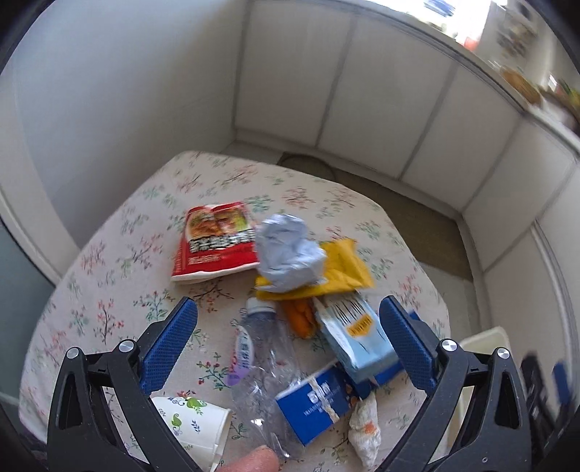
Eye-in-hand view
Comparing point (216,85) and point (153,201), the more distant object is point (216,85).
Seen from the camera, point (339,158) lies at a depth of 930mm.
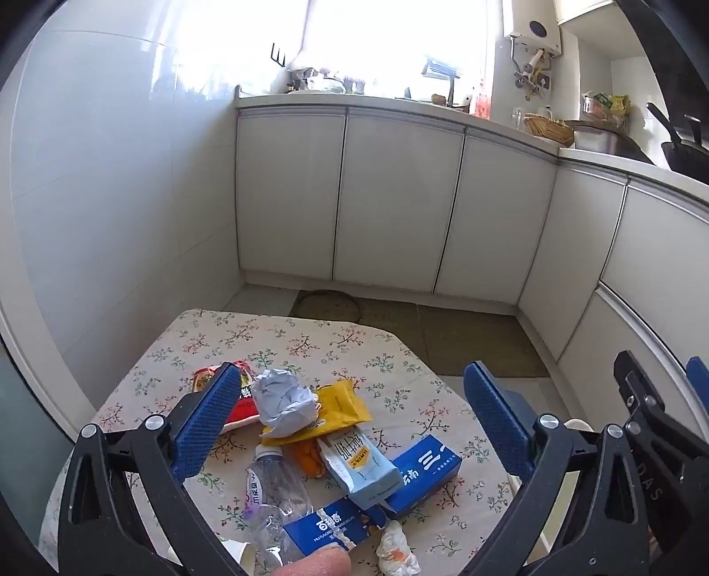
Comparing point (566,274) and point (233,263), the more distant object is point (233,263).
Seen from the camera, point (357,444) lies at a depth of 259mm.
